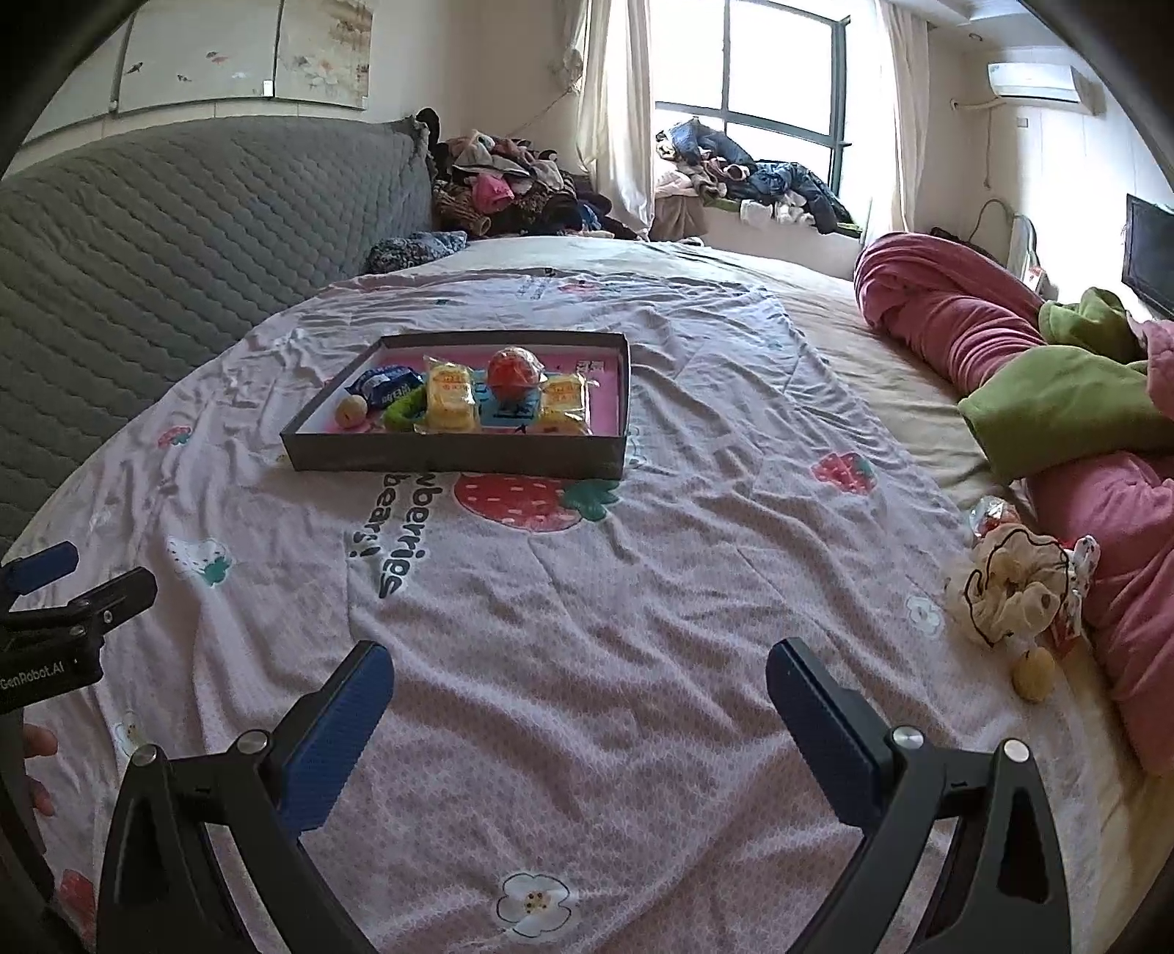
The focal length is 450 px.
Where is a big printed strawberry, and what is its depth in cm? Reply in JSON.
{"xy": [515, 501], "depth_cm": 31.2}
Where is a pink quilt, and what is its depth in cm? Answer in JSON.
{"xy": [931, 293], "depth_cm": 55.2}
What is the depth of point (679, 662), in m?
0.20
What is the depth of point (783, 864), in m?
0.13
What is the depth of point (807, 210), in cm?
207.8
